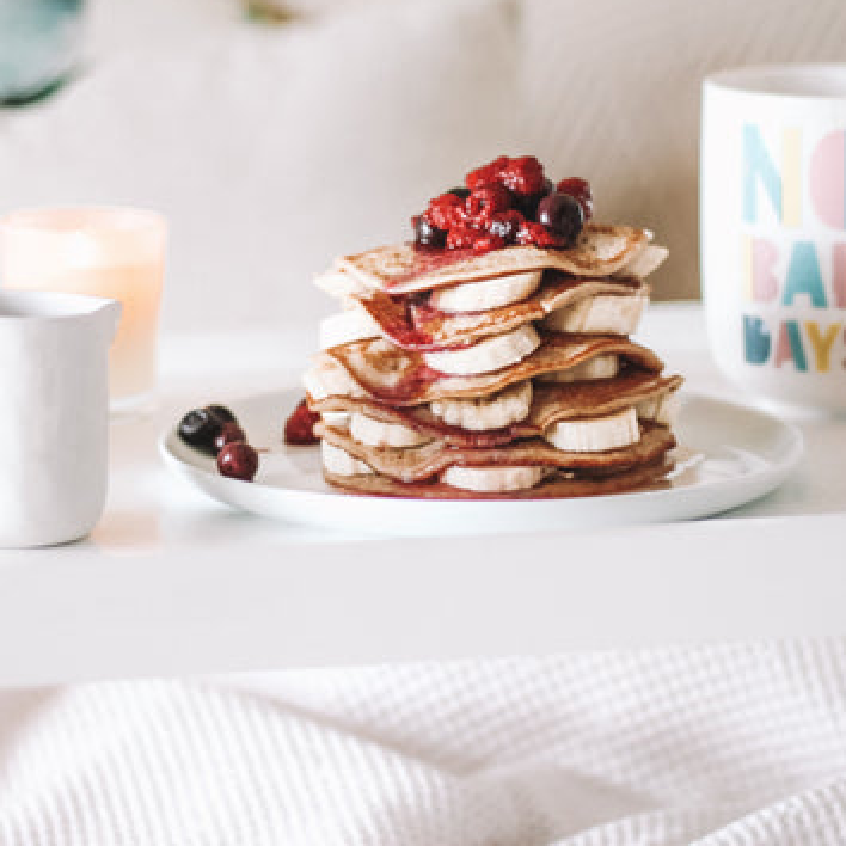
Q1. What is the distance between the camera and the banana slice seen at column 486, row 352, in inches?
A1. 36.7

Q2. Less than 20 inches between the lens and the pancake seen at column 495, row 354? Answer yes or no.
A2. no

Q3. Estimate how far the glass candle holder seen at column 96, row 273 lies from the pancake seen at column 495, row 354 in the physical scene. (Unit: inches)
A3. 8.4

